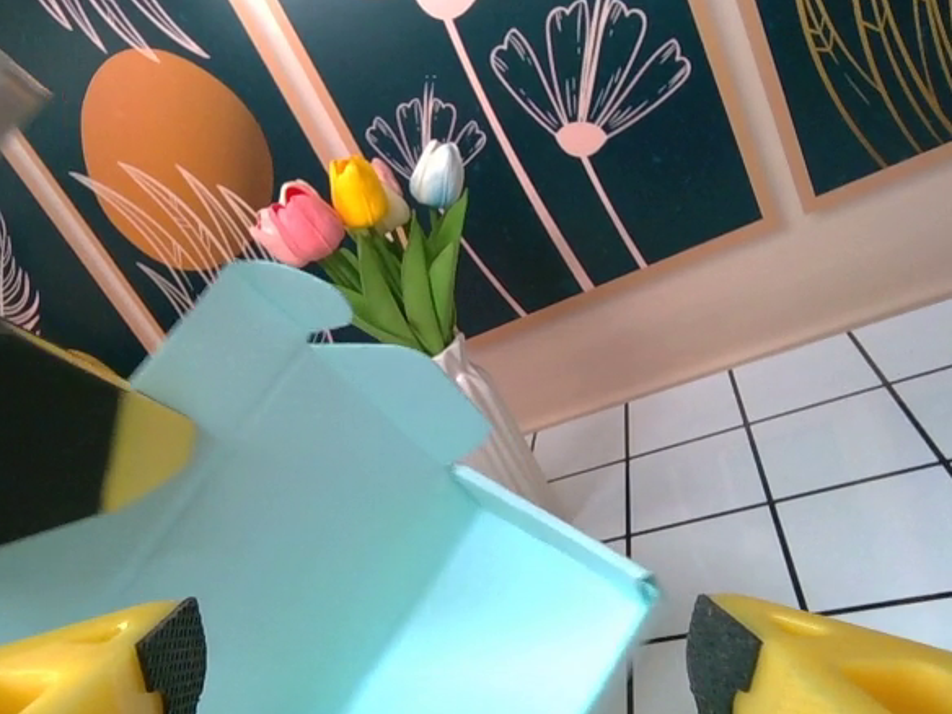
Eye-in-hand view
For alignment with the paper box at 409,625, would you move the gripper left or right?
Left, I think.
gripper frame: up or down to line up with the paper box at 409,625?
Move down.
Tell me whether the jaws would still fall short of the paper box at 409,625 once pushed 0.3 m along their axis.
nope
